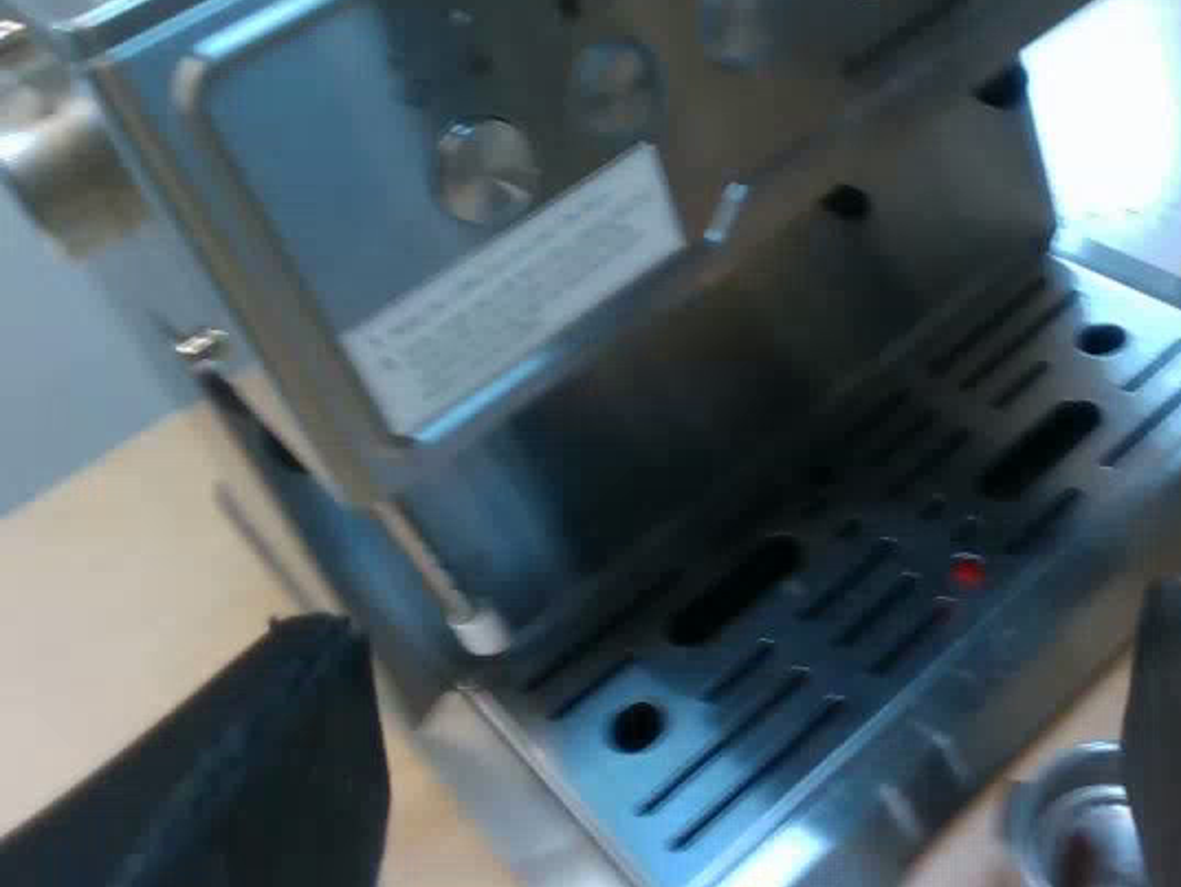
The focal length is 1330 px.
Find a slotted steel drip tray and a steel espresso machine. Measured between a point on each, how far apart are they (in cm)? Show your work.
Slotted steel drip tray: at (1072, 443), depth ≈ 45.8 cm
Steel espresso machine: at (568, 194), depth ≈ 24.7 cm
Difference across the image ≈ 15.8 cm
Depth difference = 45.8 - 24.7 = 21.1 cm
Distance = √(difference across the image² + depth difference²) = √(15.8² + 21.1²) = 26.4 cm
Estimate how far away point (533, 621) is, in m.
0.443
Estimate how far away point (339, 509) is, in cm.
38.0
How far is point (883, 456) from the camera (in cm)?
46.8
